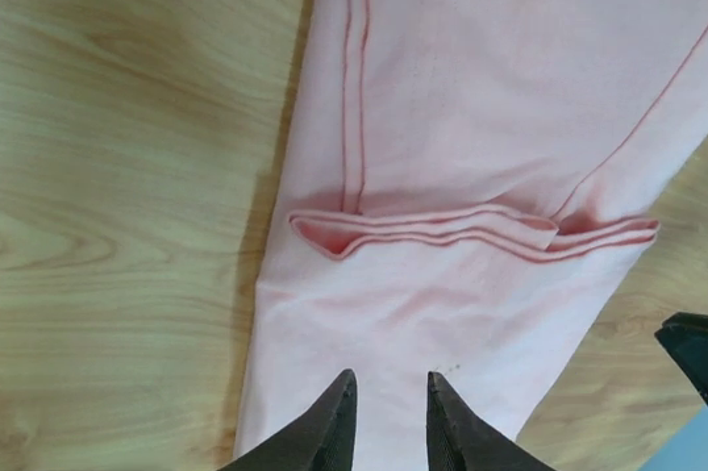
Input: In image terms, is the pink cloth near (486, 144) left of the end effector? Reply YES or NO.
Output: NO
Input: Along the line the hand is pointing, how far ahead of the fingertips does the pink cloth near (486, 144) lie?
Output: 9.9 centimeters.
